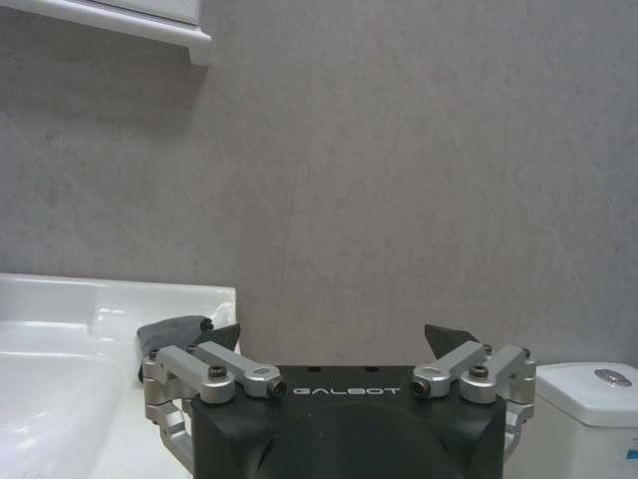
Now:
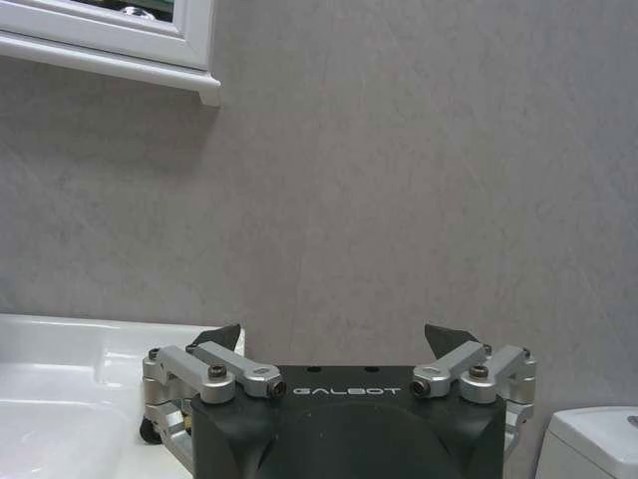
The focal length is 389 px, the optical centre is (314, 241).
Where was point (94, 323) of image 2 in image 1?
[85, 282]
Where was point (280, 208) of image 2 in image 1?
[269, 169]
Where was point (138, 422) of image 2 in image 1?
[135, 369]
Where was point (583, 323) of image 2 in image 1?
[557, 285]
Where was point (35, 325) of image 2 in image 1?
[26, 283]
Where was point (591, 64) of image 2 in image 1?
[570, 32]
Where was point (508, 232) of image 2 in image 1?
[489, 196]
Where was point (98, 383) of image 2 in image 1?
[91, 338]
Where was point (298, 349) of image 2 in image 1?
[287, 309]
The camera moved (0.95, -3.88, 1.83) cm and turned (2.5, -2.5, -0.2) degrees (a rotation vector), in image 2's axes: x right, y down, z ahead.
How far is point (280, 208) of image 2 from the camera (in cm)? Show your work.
Match in image 1: (269, 169)
Lens distortion: small
Without the rotation = (269, 169) rotated by (-2.5, 2.5, 0.2) degrees = (287, 187)
Parallax in y = 187 - 208 = -21 px
Pixels from centre = 187 - 241 = -54 px
Depth = (focal length * move down - pixels from centre * move ahead) / parallax = (389 * (-3.88) - (-54) * 1.83) / (-21) = (-1509.32 - (-98.82)) / (-21) = -1410.5 / (-21) = 67.2 cm
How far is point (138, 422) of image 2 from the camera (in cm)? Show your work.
Match in image 1: (135, 369)
Lens distortion: small
Without the rotation = (135, 369) rotated by (-2.5, 2.5, 0.2) degrees = (152, 385)
Parallax in y = 385 - 422 = -37 px
Pixels from centre = 385 - 241 = 144 px
Depth = (focal length * move down - pixels from centre * move ahead) / parallax = (389 * (-3.88) - 144 * 1.83) / (-37) = (-1509.32 - 263.52) / (-37) = -1772.84 / (-37) = 47.9 cm
